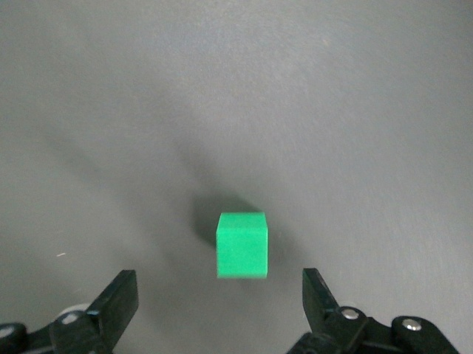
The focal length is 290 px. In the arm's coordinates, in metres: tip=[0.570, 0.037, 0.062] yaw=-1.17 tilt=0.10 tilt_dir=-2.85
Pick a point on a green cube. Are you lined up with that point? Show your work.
Green cube: pixel (242, 231)
Where the gripper would land: (223, 266)
Offset right in the picture ≈ 0.012 m
Offset up in the picture ≈ 0.024 m
Picture right, in the arm's axes = (cos(yaw), sin(yaw)) = (cos(-1.17), sin(-1.17)) = (0.390, -0.921)
Picture up, in the arm's axes = (-sin(yaw), cos(yaw)) = (0.921, 0.390)
Move = offset right · picture right + offset up · picture up = 0.012 · (0.390, -0.921) + 0.024 · (0.921, 0.390) = (0.027, -0.002) m
New position = tip + move = (0.570, 0.037) + (0.027, -0.002) = (0.597, 0.035) m
Length of the move = √(0.027² + (-0.002)²) = 0.027 m
Lined up (within 0.02 m)? 0.027 ≥ 0.02, so no
